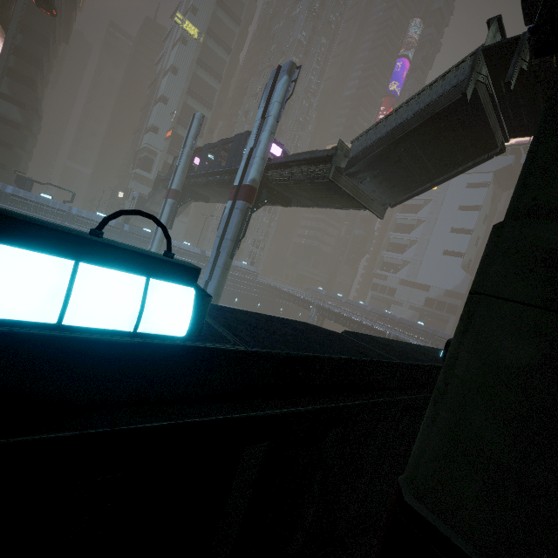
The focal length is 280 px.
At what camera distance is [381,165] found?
537 inches

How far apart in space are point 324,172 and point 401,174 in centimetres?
390

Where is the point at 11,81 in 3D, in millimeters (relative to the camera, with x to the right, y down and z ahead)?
(-36307, -26831, 37906)

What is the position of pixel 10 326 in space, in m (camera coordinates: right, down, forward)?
(-1.03, 0.18, 1.07)

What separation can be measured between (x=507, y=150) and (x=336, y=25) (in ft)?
171

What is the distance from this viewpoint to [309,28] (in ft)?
209

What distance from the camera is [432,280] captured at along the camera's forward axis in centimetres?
7175

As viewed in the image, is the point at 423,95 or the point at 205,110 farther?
the point at 205,110

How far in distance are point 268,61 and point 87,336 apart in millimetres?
83534

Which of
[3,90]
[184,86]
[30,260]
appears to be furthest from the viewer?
[184,86]

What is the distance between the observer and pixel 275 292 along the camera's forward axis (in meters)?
53.7

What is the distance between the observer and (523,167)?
2.40 metres

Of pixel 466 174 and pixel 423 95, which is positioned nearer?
pixel 423 95

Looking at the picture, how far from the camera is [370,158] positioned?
1320 cm

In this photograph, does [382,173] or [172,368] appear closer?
[172,368]

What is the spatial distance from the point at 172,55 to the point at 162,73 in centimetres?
451

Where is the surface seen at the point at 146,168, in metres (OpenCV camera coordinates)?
(-26.43, -21.93, 55.47)

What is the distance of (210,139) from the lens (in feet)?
201

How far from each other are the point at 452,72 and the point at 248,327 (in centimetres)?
1417

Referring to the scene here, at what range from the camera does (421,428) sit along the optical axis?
2500mm

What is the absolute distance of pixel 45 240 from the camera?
107cm

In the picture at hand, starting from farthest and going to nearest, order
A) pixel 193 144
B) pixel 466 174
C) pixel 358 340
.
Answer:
pixel 466 174
pixel 193 144
pixel 358 340

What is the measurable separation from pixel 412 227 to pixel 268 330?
87.2 meters
